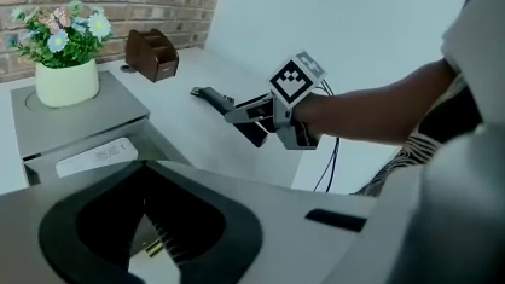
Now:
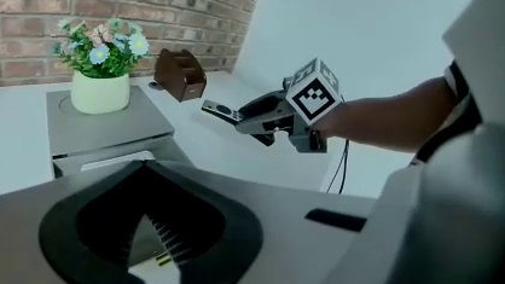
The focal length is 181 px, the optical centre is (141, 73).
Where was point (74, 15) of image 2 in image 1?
[31, 3]
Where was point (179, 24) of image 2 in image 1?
[145, 3]
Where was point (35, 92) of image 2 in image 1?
[0, 92]
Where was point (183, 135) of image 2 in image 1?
[159, 117]
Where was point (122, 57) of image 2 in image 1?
[85, 42]
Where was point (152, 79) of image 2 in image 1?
[124, 62]
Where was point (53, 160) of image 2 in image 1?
[25, 161]
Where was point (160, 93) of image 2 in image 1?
[132, 76]
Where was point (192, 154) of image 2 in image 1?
[171, 135]
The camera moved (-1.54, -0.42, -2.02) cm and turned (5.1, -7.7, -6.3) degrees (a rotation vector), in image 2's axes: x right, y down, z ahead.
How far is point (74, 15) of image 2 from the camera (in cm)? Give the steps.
In image 1: (31, 3)
Lens distortion: too large to triangulate
Depth ≈ 46.0 cm
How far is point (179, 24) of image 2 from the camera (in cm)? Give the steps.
In image 1: (145, 3)
Lens distortion: small
With the camera's turn undone = (145, 3) rotated by (-5.1, 7.7, 6.3) degrees = (176, 22)
Parallax in x = 176 − 179 = -3 px, too small to triangulate
Depth ≈ 63.9 cm
